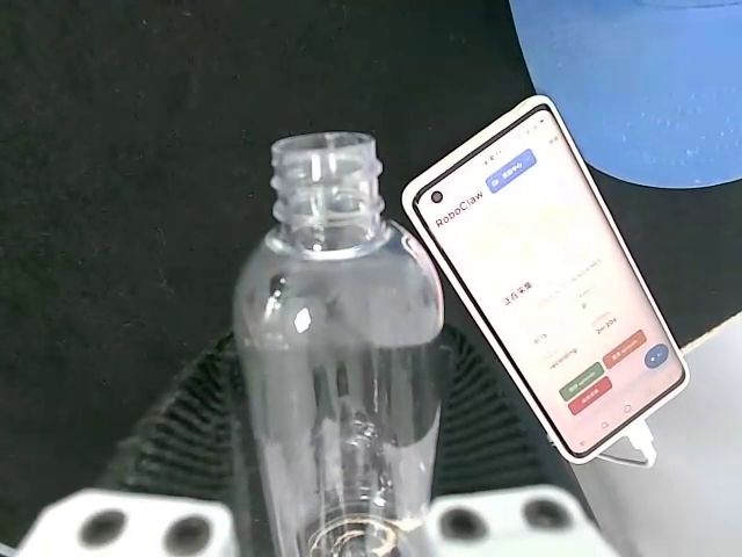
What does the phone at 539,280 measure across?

7cm

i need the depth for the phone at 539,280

23cm

